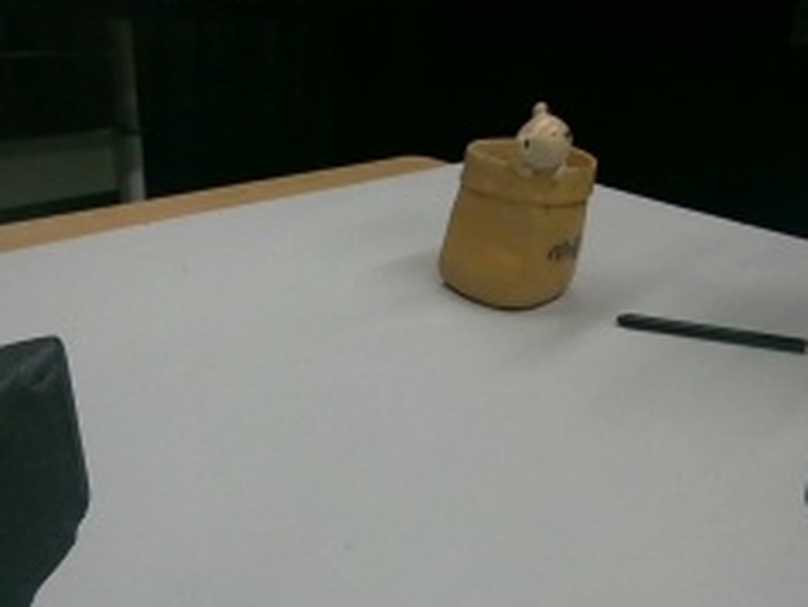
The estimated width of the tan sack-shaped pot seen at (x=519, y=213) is 7 cm.
